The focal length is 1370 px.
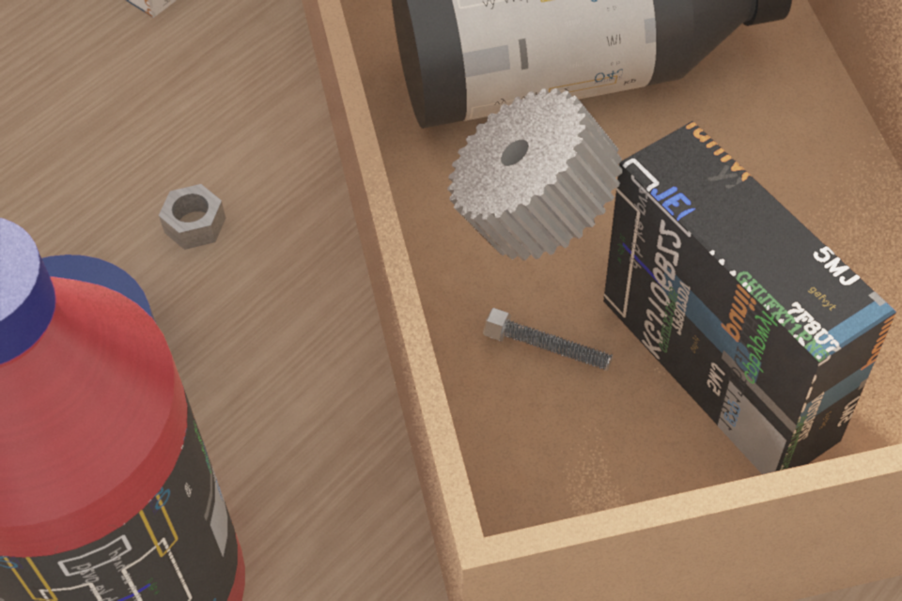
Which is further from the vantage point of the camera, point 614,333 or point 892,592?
point 614,333

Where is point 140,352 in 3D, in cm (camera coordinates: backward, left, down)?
(-31.3, 7.1, 1.2)

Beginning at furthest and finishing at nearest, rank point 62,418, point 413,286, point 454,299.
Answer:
point 454,299
point 413,286
point 62,418

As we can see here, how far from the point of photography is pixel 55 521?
301 millimetres

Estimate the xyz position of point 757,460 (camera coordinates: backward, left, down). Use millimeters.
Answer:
(-418, -94, 49)

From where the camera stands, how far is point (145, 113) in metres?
0.518

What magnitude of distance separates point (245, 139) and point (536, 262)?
122mm

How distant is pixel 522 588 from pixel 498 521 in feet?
0.224

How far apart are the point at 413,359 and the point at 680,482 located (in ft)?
0.349

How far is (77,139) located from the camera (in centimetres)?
51.1

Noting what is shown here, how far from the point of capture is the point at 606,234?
1.560 feet

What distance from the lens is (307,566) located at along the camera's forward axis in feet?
1.348

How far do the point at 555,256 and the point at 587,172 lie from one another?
0.293 feet

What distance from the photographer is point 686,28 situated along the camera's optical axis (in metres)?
0.474

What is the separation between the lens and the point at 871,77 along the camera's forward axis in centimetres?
49.7

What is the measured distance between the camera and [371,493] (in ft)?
1.392

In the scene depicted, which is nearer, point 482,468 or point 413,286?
point 413,286
